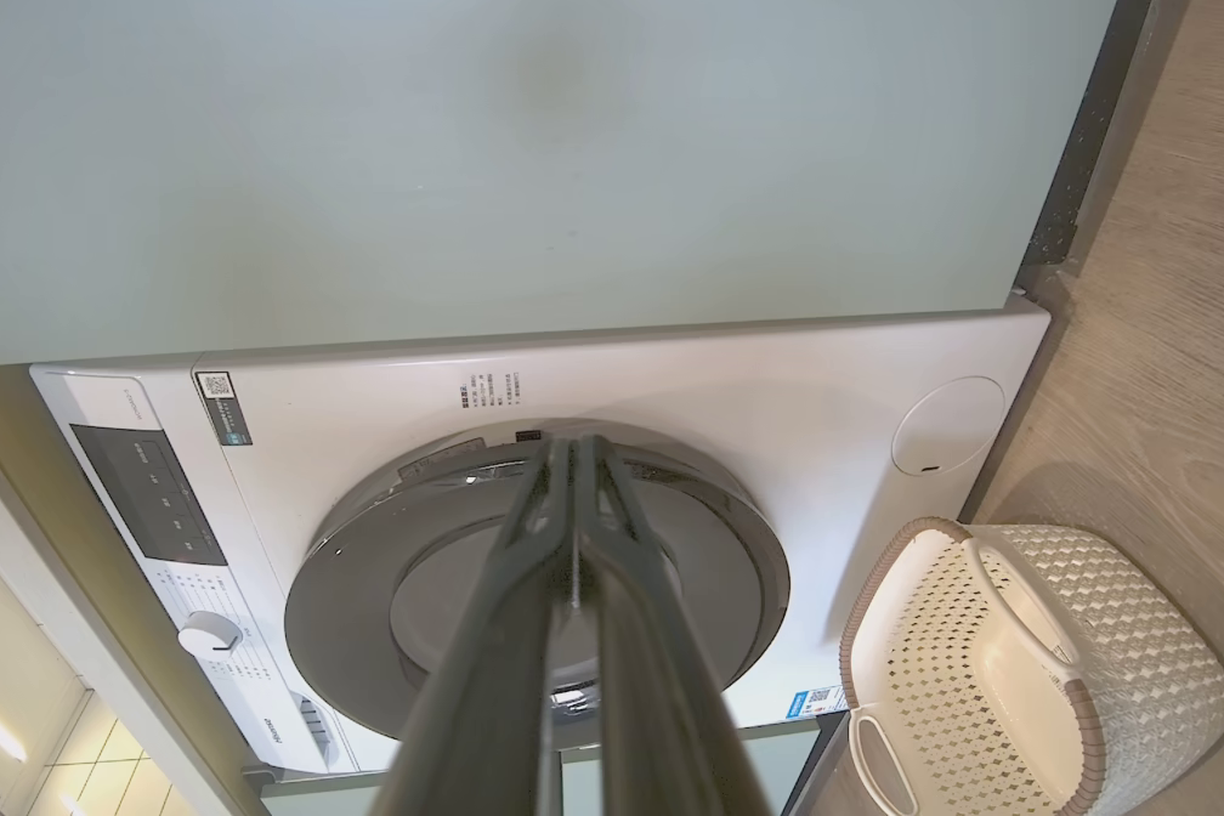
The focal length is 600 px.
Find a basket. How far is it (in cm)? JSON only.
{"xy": [968, 698], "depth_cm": 60.8}
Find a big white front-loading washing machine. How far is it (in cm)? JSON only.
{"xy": [305, 471], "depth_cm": 47.2}
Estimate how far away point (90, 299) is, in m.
0.375
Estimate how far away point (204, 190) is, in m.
0.357
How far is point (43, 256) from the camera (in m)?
0.358
